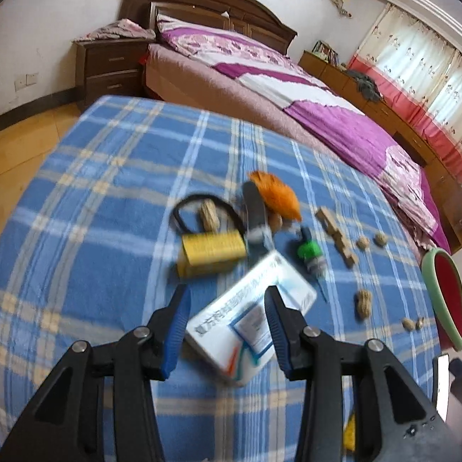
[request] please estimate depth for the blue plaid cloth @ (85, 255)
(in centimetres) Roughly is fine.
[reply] I'd say 13 centimetres.
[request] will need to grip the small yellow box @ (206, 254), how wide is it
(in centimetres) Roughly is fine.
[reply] It's about 3 centimetres across.
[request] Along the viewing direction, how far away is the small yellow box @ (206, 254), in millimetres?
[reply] 131 millimetres or so.
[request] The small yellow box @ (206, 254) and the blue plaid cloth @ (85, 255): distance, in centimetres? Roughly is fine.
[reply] Close to 8 centimetres.
